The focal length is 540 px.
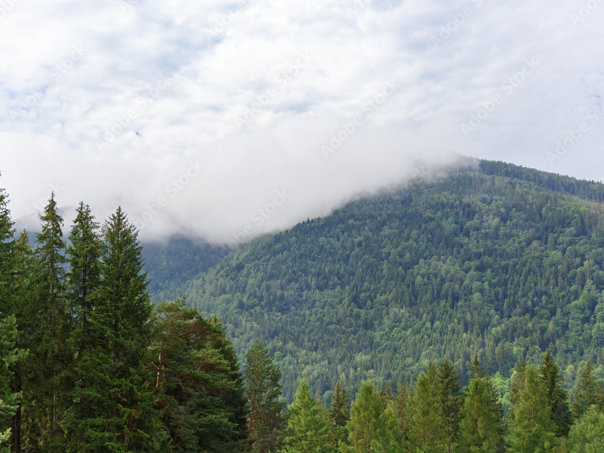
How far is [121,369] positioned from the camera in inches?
1355

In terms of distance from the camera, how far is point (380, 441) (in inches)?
2419

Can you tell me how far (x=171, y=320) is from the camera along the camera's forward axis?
43355 millimetres

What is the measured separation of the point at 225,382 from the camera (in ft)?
154

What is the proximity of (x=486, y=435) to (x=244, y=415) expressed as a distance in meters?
27.7

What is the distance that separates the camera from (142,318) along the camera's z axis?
117ft

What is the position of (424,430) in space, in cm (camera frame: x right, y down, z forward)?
(1429, 2375, 6209)

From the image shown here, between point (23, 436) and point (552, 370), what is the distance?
192 ft

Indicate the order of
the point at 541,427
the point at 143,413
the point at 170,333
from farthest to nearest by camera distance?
1. the point at 541,427
2. the point at 170,333
3. the point at 143,413

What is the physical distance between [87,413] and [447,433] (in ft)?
165

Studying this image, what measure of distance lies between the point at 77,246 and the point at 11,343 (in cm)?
1043

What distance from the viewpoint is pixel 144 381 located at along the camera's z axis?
35570 millimetres

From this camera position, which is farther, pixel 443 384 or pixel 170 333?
pixel 443 384

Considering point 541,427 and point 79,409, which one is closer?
point 79,409

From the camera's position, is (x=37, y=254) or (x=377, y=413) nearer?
(x=37, y=254)

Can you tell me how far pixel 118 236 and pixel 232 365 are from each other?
92.0ft

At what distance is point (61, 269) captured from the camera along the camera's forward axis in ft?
118

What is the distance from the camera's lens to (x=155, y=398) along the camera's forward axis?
34548 millimetres

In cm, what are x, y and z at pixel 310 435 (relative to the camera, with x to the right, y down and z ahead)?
(93, 2364, 6065)

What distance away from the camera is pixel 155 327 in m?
37.1

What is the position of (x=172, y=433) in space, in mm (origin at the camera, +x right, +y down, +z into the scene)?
(-9926, 15954, 41561)

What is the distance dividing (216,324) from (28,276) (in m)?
21.3

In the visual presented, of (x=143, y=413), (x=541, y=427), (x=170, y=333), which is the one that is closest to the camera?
(x=143, y=413)
